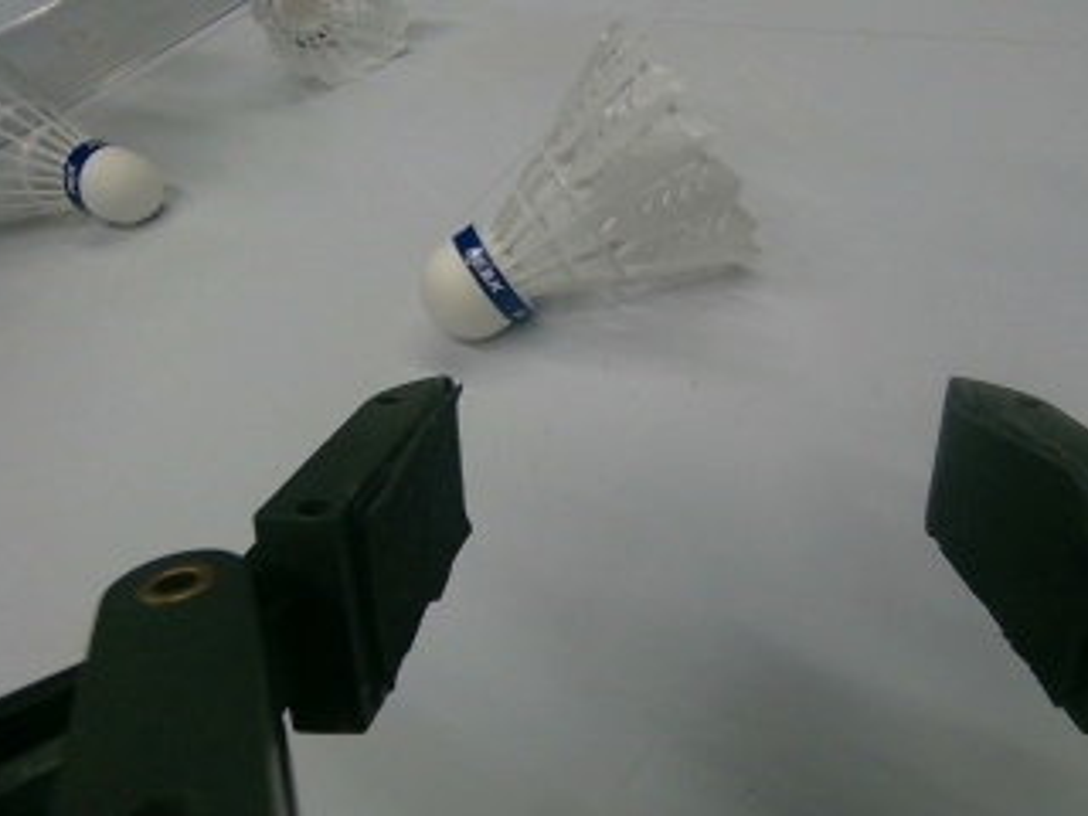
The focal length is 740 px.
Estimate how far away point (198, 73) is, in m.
0.345
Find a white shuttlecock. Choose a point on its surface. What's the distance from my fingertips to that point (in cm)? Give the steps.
Where the fingertips would meet: at (696, 451), depth: about 11.2 cm
White shuttlecock: at (334, 39), depth: about 31.3 cm
Ahead = object depth - fingertip depth = 31.3 - 11.2 = 20.1 cm
Right of the fingertips: about -13.8 cm
Down from the fingertips: about -16.4 cm
Total distance = sqrt(ahead^2 + right^2 + down^2) = sqrt(20.1^2 + (-13.8)^2 + (-16.4)^2) = 29.4 cm
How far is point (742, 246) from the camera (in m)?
0.176
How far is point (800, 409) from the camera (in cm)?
16.3
